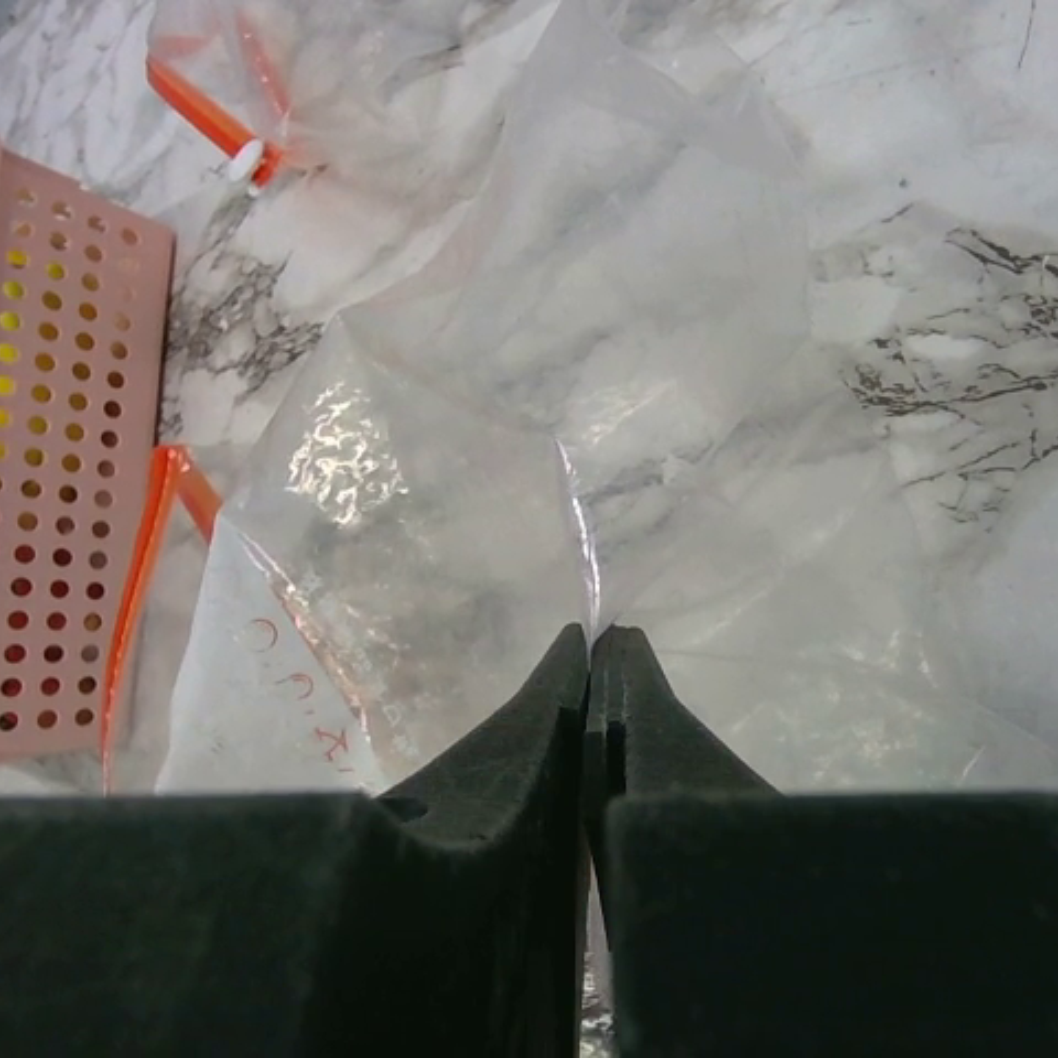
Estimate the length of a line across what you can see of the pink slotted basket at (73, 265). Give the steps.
Actual size ~ 26.9 cm
Opposite edges: (51, 170), (51, 750)
Size in the image = 750 - 170 = 580 px
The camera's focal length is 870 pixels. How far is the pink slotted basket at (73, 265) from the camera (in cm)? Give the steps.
Distance = focal length * actual size / size in the image = 870 * 26.9 / 580 = 40.4 cm
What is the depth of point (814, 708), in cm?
21.3
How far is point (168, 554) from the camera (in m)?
0.42
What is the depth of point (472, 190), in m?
0.31
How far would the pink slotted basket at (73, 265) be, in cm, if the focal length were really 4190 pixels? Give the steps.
Distance = focal length * actual size / size in the image = 4190 * 26.9 / 580 = 194.3 cm
